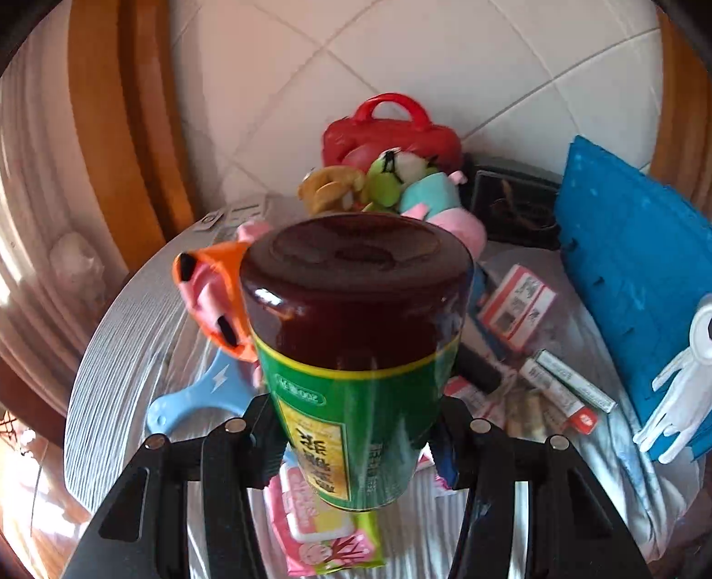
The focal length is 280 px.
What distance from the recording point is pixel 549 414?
271 millimetres

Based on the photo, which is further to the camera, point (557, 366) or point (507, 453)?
point (557, 366)

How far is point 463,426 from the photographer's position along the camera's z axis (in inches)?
3.03

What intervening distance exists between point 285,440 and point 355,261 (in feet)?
0.231

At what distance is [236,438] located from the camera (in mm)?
69

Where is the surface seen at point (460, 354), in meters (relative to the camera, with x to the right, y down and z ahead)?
(0.120, 0.074, 0.301)

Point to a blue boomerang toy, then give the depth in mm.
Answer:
(197, 398), 299 mm

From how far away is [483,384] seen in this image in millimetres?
284

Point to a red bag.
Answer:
(393,138)

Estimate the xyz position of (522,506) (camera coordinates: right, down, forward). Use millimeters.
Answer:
(187, 239, 200)

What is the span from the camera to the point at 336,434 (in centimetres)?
6.6

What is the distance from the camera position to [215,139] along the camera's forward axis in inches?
26.50

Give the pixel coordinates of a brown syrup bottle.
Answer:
(356, 339)

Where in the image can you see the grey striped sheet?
(114,357)

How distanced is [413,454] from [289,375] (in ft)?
0.179

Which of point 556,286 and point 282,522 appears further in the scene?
point 556,286

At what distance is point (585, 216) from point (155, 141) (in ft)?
3.431

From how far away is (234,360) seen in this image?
0.329 m

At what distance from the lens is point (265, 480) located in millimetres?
67

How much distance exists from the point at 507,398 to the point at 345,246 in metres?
0.320

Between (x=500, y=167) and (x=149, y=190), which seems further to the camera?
(x=149, y=190)
